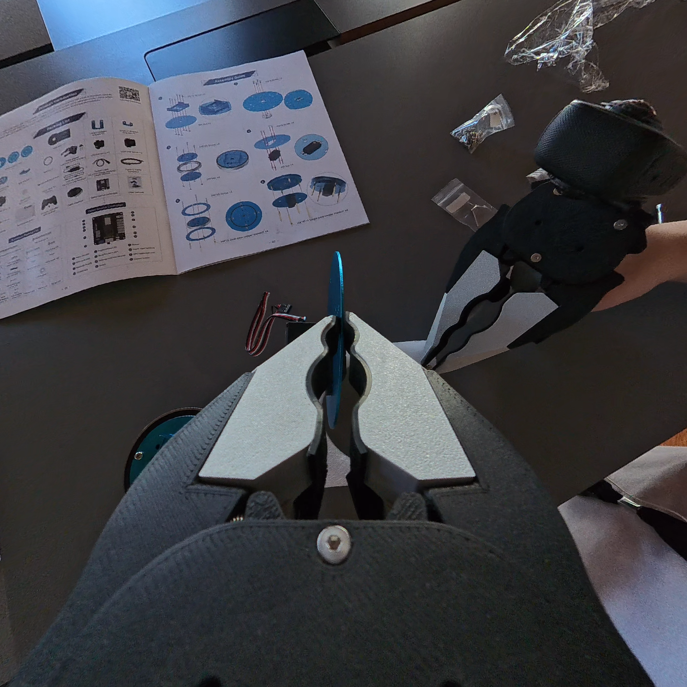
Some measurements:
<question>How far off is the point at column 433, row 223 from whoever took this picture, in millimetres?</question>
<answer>Maybe 311 millimetres.</answer>
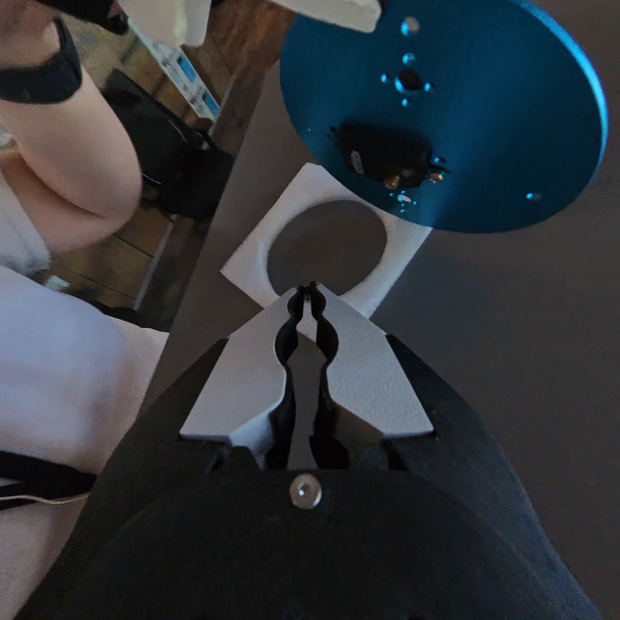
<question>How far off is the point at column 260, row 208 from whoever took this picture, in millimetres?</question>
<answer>Maybe 245 millimetres.</answer>
